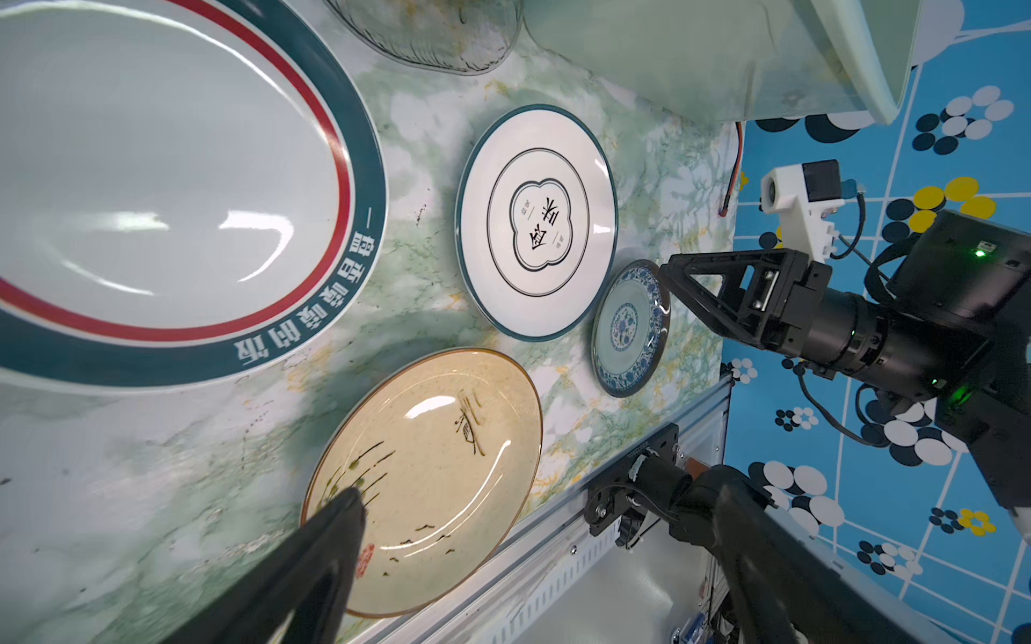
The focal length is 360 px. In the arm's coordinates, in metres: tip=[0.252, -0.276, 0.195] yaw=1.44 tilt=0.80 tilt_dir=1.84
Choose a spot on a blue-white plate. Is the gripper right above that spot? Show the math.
Blue-white plate: pixel (631, 320)
Where the gripper would land: (330, 348)
Error right in the image: about 0.329 m
Error up in the image: about -0.035 m, ignoring height (the point only appears above the landing spot because of the viewpoint)
Image right, in the arm's axes = (cos(yaw), sin(yaw)) = (cos(1.44), sin(1.44)) = (0.130, 0.991)
Image up, in the arm's axes = (-sin(yaw), cos(yaw)) = (-0.991, 0.130)
Move = error right * image right + error up * image up = 0.329 * (0.130, 0.991) + (-0.035) * (-0.991, 0.130) = (0.077, 0.321) m
Goal = tip + move = (0.252, -0.276) + (0.077, 0.321) = (0.329, 0.045) m
Length of the move = sqrt(0.077^2 + 0.321^2) = 0.330 m
Lined up (within 0.02 m)? 0.330 >= 0.02, so no
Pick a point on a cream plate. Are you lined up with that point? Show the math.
Cream plate: pixel (435, 446)
Where the gripper would land: (330, 348)
Error right in the image: about 0.064 m
Error up in the image: about -0.086 m
Image right, in the arm's axes = (cos(yaw), sin(yaw)) = (cos(1.44), sin(1.44)) = (0.130, 0.991)
Image up, in the arm's axes = (-sin(yaw), cos(yaw)) = (-0.991, 0.130)
Move = error right * image right + error up * image up = 0.064 * (0.130, 0.991) + (-0.086) * (-0.991, 0.130) = (0.094, 0.052) m
Goal = tip + move = (0.252, -0.276) + (0.094, 0.052) = (0.346, -0.224) m
Length of the move = sqrt(0.094^2 + 0.052^2) = 0.107 m
Lined up (within 0.02 m)? 0.107 >= 0.02, so no
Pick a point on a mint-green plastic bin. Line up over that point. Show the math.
Mint-green plastic bin: pixel (721, 59)
Where the gripper would land: (330, 348)
Error right in the image: about 0.249 m
Error up in the image: about 0.184 m
Image right, in the arm's axes = (cos(yaw), sin(yaw)) = (cos(1.44), sin(1.44)) = (0.130, 0.991)
Image up, in the arm's axes = (-sin(yaw), cos(yaw)) = (-0.991, 0.130)
Move = error right * image right + error up * image up = 0.249 * (0.130, 0.991) + 0.184 * (-0.991, 0.130) = (-0.150, 0.271) m
Goal = tip + move = (0.252, -0.276) + (-0.150, 0.271) = (0.102, -0.005) m
Length of the move = sqrt((-0.150)^2 + 0.271^2) = 0.310 m
Lined up before moving (within 0.02 m)? 0.310 >= 0.02, so no
